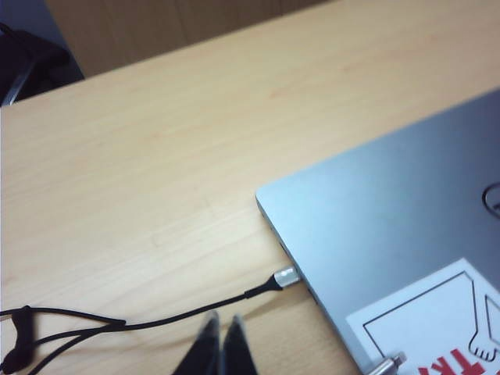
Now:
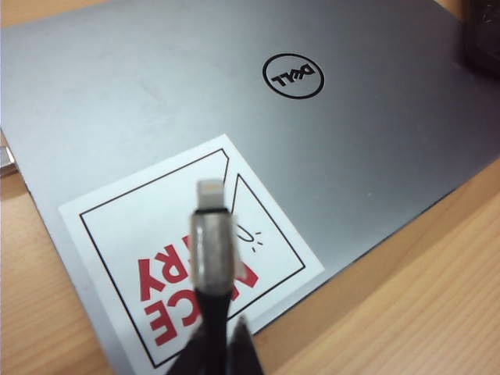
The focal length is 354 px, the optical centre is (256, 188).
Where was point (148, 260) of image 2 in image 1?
[426, 369]
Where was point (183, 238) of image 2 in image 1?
[452, 352]
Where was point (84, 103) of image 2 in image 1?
[343, 233]
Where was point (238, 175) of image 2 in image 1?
[486, 296]
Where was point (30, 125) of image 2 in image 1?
[310, 251]
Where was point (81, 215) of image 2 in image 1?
[364, 325]
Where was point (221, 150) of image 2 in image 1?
[464, 272]
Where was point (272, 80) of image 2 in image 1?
[494, 207]
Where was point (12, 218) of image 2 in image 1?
[300, 321]
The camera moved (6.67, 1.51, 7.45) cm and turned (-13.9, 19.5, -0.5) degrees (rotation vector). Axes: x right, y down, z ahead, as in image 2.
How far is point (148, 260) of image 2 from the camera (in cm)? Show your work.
Match in image 1: (426, 369)
Lens distortion: small
Without the rotation = (426, 369) rotated by (13.9, -19.5, 0.5) degrees = (285, 260)
Parallax in x = 285 − 148 = 137 px
Pixels from centre = 285 − 256 = 29 px
Depth = (focal length × move right − pixels from centre × move ahead) / parallax = (354 × 6.67 − 29 × 7.45) / 137 = (2361.18 − 216.05) / 137 = 2145.13 / 137 = 15.7 cm
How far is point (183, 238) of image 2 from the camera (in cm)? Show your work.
Match in image 1: (452, 352)
Lens distortion: small
Without the rotation = (452, 352) rotated by (13.9, -19.5, 0.5) degrees = (306, 245)
Parallax in x = 306 − 183 = 123 px
Pixels from centre = 306 − 256 = 50 px
Depth = (focal length × move right − pixels from centre × move ahead) / parallax = (354 × 6.67 − 50 × 7.45) / 123 = (2361.18 − 372.5) / 123 = 1988.68 / 123 = 16.2 cm
